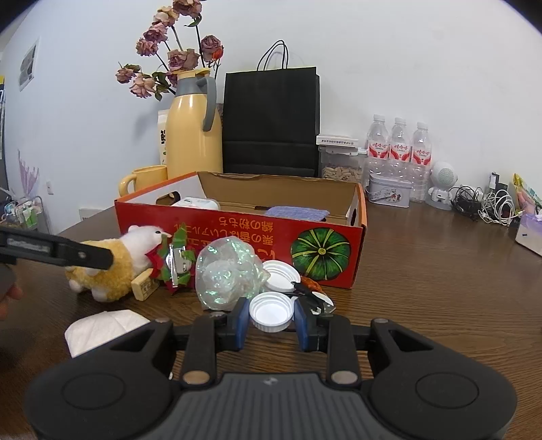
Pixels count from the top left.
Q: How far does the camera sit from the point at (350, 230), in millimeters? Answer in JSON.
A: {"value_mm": 224}
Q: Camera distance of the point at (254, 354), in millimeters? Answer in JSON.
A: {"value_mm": 178}
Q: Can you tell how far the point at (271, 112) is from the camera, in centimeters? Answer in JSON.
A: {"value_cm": 57.5}
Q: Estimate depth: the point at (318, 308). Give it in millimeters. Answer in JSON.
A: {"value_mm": 207}
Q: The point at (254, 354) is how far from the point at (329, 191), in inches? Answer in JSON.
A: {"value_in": 13.2}
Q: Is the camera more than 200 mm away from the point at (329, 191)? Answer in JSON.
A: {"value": true}
